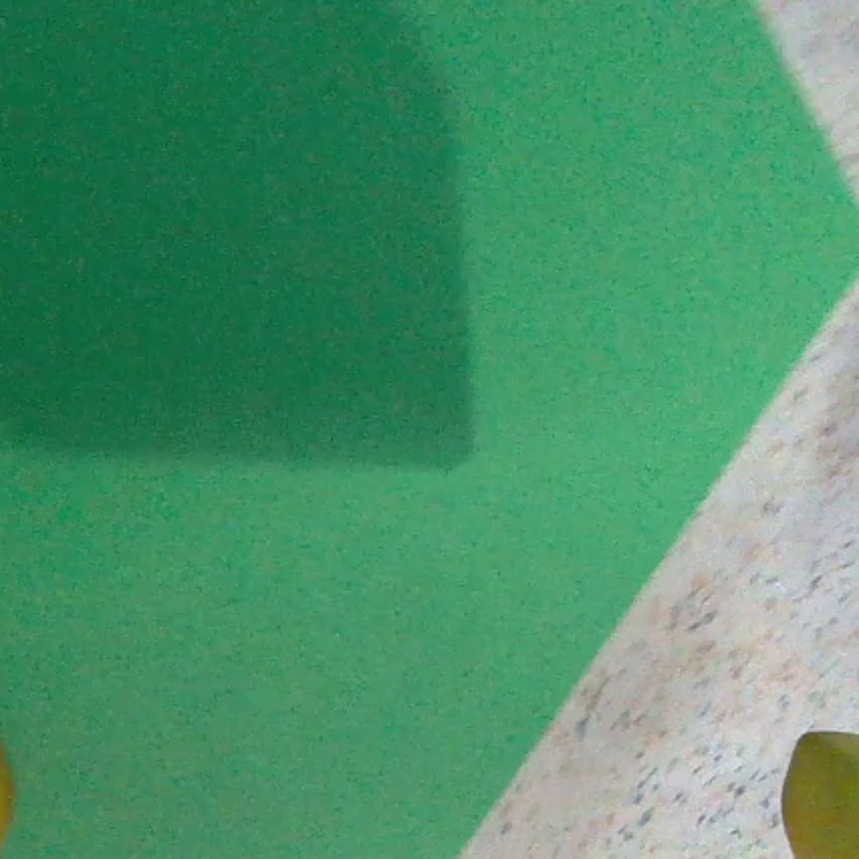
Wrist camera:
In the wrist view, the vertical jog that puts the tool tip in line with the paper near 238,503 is 2.7 centimeters up.
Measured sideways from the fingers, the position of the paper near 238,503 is 1.9 centimeters left.
